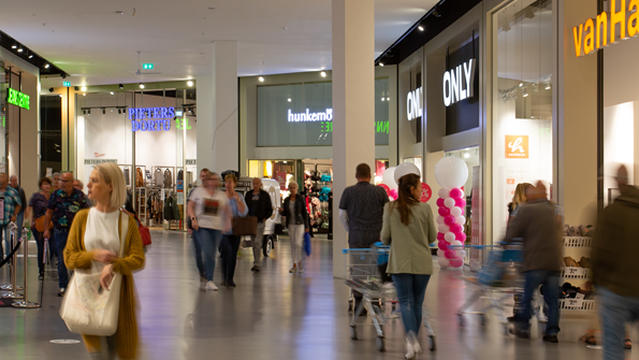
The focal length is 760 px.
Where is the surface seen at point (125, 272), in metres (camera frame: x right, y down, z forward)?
(-1.03, 0.49, 3.97)

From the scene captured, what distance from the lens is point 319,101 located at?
80.9ft

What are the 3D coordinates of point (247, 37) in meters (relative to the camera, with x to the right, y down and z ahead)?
(-1.76, -3.48, 18.66)

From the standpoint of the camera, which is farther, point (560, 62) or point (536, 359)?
point (560, 62)

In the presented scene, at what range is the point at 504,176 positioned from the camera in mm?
13731

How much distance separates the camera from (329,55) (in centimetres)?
2153

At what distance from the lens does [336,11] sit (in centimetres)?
1329

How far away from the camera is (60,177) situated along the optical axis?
9.95 meters

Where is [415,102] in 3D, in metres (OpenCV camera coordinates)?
(2.56, -2.07, 20.66)

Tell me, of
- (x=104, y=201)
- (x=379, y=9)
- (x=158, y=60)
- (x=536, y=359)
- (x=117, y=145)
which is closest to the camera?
(x=104, y=201)

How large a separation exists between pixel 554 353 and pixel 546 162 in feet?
18.6

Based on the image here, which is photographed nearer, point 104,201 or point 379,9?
point 104,201

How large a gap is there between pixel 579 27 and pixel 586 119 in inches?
49.3

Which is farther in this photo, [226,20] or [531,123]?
[226,20]

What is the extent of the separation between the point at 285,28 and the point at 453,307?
9.97m

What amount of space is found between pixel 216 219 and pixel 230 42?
9.53 m

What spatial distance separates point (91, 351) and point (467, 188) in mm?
13265

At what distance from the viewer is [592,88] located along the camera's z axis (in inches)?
421

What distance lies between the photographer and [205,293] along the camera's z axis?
10.1 meters

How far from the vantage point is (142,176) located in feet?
92.8

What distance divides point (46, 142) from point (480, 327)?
931 inches

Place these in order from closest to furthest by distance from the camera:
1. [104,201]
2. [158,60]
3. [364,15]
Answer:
[104,201] < [364,15] < [158,60]

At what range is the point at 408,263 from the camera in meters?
6.19
